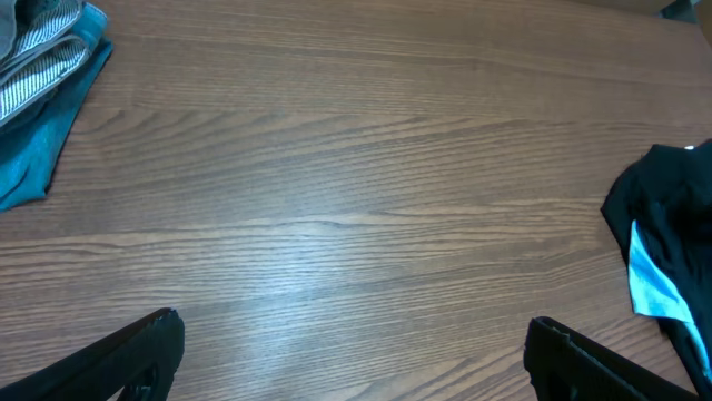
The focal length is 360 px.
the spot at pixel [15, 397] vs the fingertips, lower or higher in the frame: lower
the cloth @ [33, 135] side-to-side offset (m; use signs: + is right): -0.26
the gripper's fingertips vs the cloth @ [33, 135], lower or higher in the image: lower
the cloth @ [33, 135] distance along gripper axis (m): 0.21
